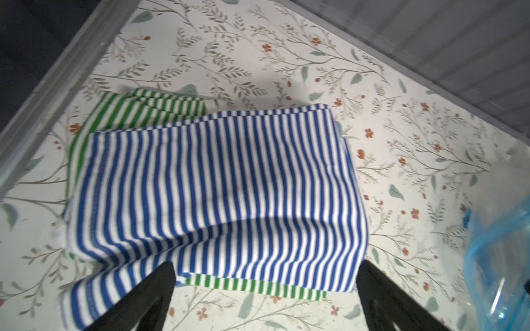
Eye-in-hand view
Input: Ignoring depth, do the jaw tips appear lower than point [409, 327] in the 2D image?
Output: No.
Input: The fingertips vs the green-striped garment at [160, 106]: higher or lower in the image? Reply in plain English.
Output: In the image, the fingertips appear lower than the green-striped garment at [160, 106].
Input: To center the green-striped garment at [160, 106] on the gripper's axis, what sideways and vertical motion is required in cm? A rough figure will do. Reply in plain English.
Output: Slide 12 cm left and 5 cm up.
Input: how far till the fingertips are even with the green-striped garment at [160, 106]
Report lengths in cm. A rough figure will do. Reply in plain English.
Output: Roughly 17 cm.
